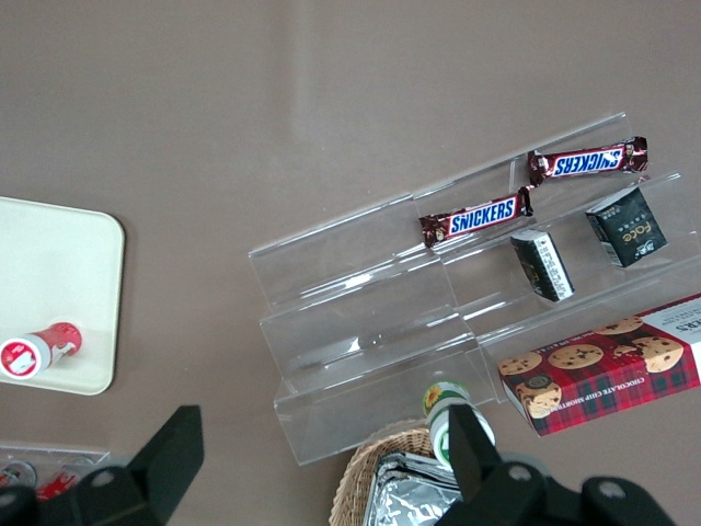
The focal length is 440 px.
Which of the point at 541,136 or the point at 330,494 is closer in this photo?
the point at 541,136

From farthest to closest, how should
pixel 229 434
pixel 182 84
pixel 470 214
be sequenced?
pixel 229 434 → pixel 182 84 → pixel 470 214

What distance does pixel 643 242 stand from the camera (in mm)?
473

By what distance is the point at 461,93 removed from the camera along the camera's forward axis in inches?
21.75

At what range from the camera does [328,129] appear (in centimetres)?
55.9

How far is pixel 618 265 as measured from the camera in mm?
496

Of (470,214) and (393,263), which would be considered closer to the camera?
(470,214)

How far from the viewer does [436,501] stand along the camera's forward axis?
1.721 ft

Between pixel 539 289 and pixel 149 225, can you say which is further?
pixel 149 225

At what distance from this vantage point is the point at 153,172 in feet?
1.859

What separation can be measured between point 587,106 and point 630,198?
0.507 ft

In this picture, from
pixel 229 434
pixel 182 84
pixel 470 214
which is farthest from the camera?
pixel 229 434

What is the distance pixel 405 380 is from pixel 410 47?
40.9 centimetres

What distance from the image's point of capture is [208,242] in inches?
22.70

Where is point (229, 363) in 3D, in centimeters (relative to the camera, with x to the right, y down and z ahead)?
(-17.6, 14.3, 59.9)

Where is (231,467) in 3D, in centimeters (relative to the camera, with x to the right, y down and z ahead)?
(-17.7, 29.4, 61.7)

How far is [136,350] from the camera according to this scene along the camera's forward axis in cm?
59.6

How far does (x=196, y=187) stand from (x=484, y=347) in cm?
41.3

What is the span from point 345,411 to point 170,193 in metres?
0.355

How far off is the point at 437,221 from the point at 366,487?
36.8 centimetres

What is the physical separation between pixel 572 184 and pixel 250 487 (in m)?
0.598

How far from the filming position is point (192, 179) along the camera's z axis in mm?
567

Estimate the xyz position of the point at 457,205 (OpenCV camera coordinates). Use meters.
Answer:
(0.130, -0.071, 0.566)
